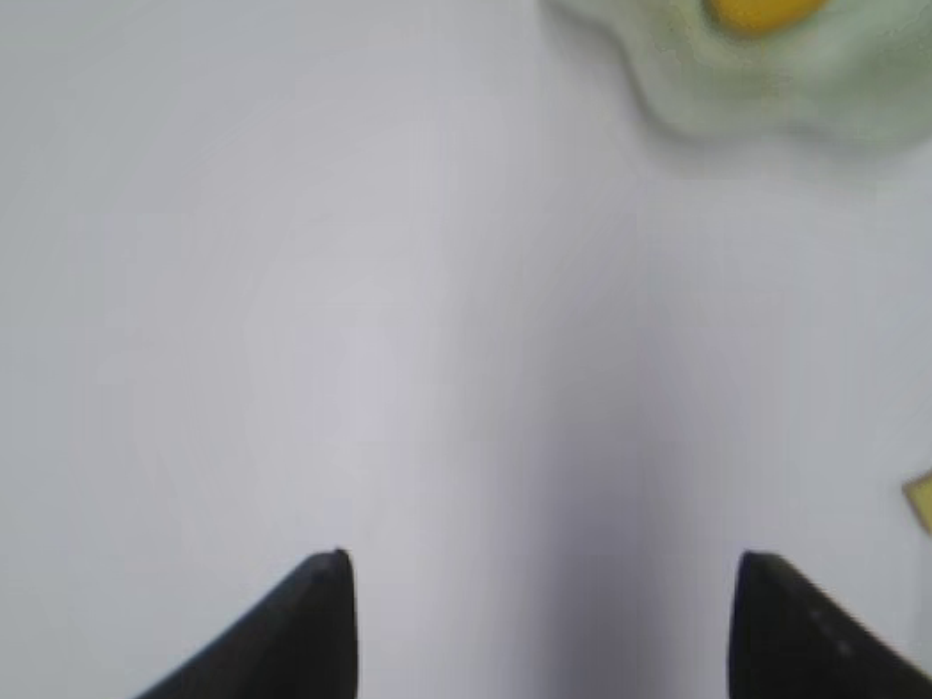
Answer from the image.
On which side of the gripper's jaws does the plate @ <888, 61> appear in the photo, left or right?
right
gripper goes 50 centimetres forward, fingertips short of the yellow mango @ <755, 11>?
no
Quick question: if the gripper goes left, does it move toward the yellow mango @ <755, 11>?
no
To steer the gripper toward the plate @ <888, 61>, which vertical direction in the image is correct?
up
